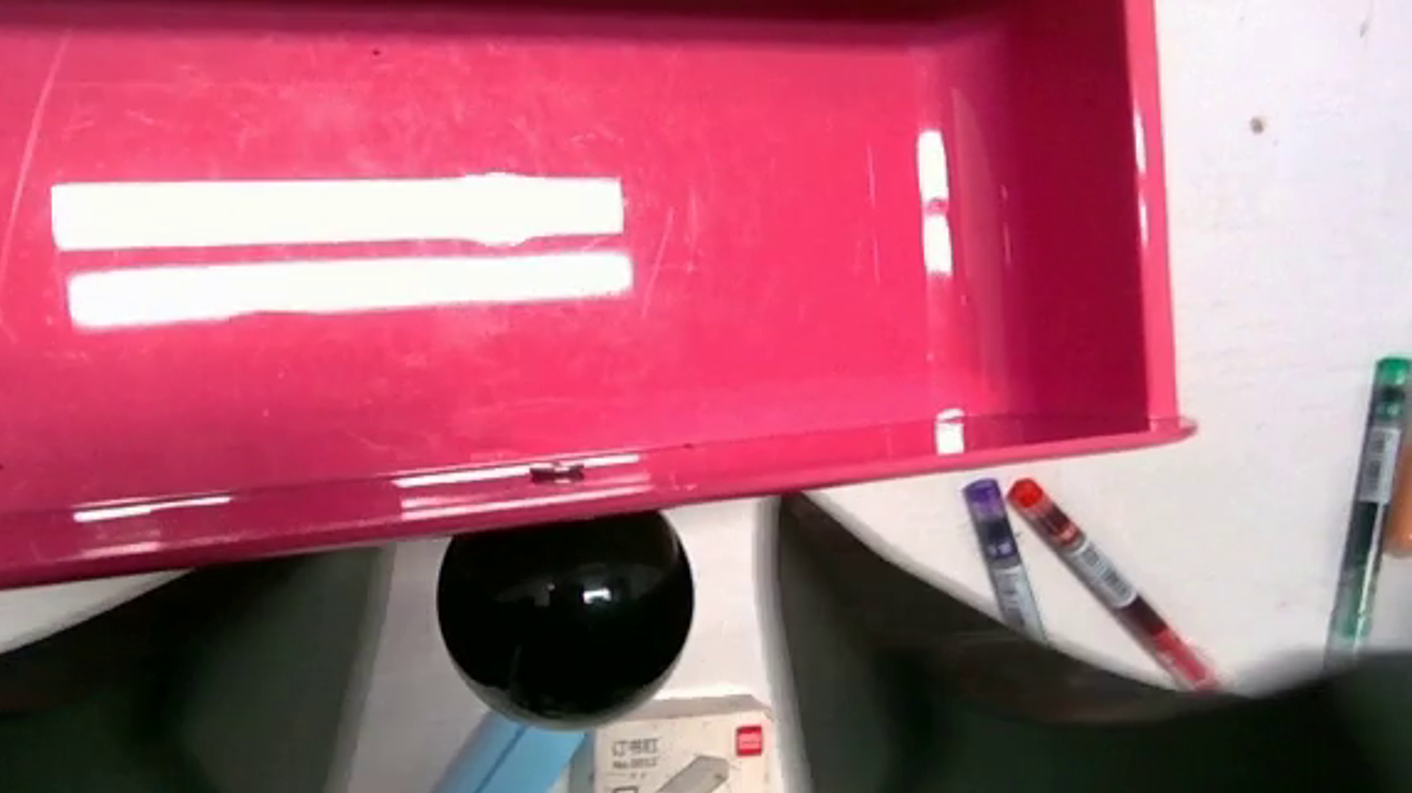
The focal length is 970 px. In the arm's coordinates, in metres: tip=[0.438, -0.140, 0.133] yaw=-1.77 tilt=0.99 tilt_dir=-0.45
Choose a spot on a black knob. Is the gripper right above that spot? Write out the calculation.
Black knob: at (565, 626)
Going straight down, the gripper lands at: (570, 502)
Gap right in the picture ≈ -0.014 m
Gap up in the picture ≈ -0.011 m
Picture right, in the arm's axes = (cos(yaw), sin(yaw)) = (cos(-1.77), sin(-1.77)) = (-0.198, -0.980)
Picture up, in the arm's axes = (-sin(yaw), cos(yaw)) = (0.980, -0.198)
Move = gap right × picture right + gap up × picture up = -0.014 × (-0.198, -0.980) + (-0.011) × (0.980, -0.198) = (-0.008, 0.016) m
Goal = tip + move = (0.438, -0.140) + (-0.008, 0.016) = (0.430, -0.124) m
Distance to move = √((-0.008)² + 0.016²) = 0.018 m
Lined up (within 0.02 m)? 0.018 < 0.02, so yes
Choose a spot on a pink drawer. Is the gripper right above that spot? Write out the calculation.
Pink drawer: at (575, 89)
Going straight down, the gripper lands at: (570, 502)
Gap right in the picture ≈ -0.006 m
Gap up in the picture ≈ 0.057 m
Picture right, in the arm's axes = (cos(yaw), sin(yaw)) = (cos(-1.77), sin(-1.77)) = (-0.198, -0.980)
Picture up, in the arm's axes = (-sin(yaw), cos(yaw)) = (0.980, -0.198)
Move = gap right × picture right + gap up × picture up = -0.006 × (-0.198, -0.980) + 0.057 × (0.980, -0.198) = (0.057, -0.005) m
Goal = tip + move = (0.438, -0.140) + (0.057, -0.005) = (0.495, -0.145) m
Distance to move = √(0.057² + (-0.005)²) = 0.057 m
Lined up (within 0.02 m)? 0.057 ≥ 0.02, so no
